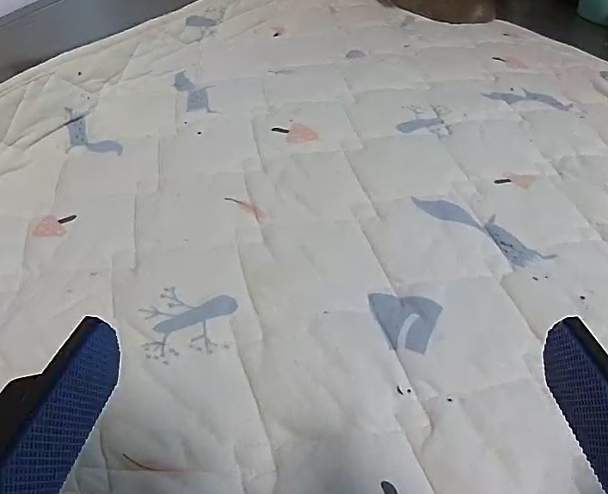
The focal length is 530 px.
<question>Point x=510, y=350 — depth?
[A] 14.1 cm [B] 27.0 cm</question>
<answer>B</answer>
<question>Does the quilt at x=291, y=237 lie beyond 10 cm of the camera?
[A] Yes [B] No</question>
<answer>A</answer>
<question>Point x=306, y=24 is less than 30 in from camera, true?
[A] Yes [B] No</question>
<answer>A</answer>
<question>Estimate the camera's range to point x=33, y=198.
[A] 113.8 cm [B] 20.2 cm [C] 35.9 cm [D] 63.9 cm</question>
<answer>C</answer>
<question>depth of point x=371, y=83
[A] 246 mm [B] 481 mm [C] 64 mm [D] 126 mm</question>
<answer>B</answer>
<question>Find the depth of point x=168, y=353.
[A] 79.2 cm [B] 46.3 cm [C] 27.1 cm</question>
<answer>C</answer>
